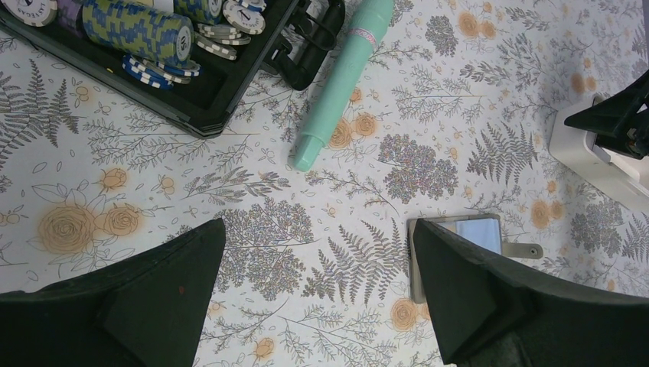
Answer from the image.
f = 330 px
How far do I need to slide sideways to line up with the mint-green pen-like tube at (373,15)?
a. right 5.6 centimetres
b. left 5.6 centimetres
a
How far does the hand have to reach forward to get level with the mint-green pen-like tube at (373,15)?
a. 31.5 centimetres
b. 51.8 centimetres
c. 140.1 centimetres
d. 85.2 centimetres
a
